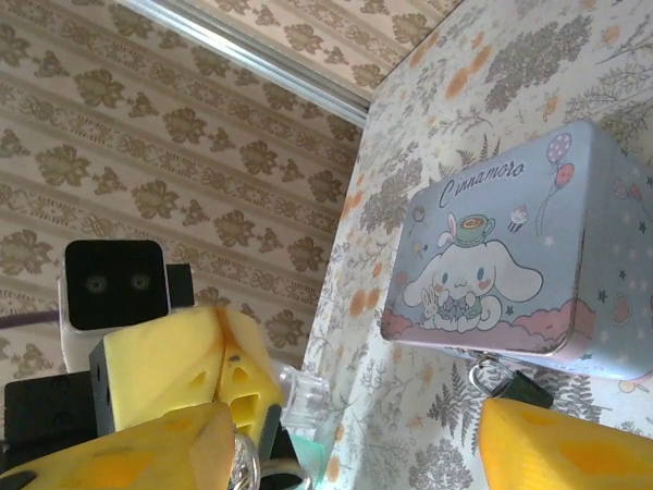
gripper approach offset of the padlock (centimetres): 13.9
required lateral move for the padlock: right
